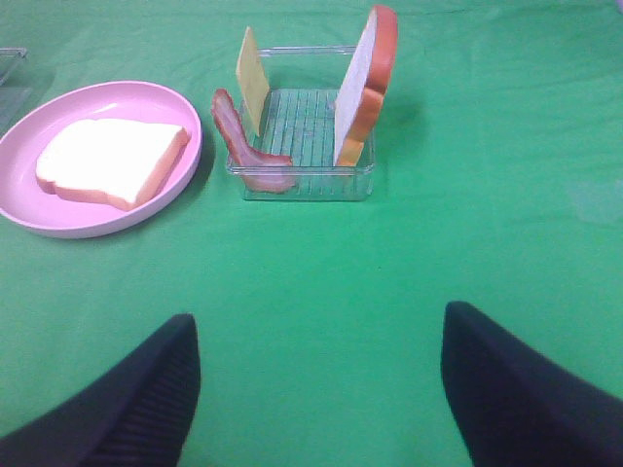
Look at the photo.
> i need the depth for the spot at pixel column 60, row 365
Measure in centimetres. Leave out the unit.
37.3
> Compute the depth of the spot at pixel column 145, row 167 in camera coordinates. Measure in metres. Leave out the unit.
0.468
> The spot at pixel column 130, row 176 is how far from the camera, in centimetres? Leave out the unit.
46.1
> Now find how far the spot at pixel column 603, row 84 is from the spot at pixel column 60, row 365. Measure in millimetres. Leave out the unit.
602
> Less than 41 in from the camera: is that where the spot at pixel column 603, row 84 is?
Yes.
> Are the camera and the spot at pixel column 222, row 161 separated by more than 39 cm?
Yes.
